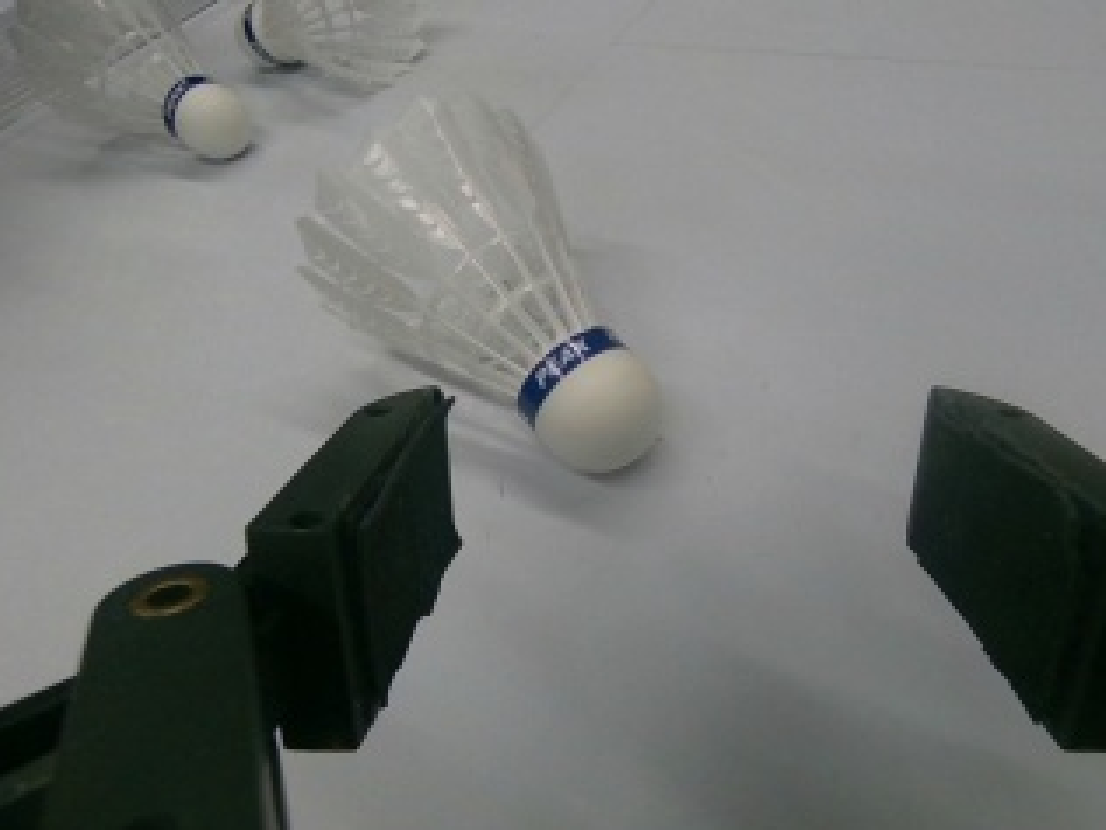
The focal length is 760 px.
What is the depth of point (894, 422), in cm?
15.9
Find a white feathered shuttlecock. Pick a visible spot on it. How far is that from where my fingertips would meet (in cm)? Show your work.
Where the fingertips would meet: pixel (681, 464), depth ≈ 11.2 cm
White feathered shuttlecock: pixel (341, 36), depth ≈ 32.4 cm
Ahead = object depth - fingertip depth = 32.4 - 11.2 = 21.2 cm
Right of the fingertips ≈ -12.9 cm
Down from the fingertips ≈ -17.1 cm
Straight-line distance = √(ahead² + right² + down²) = √(21.2² + (-12.9)² + (-17.1)²) = 30.1 cm
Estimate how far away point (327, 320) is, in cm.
21.0
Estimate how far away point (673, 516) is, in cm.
15.2
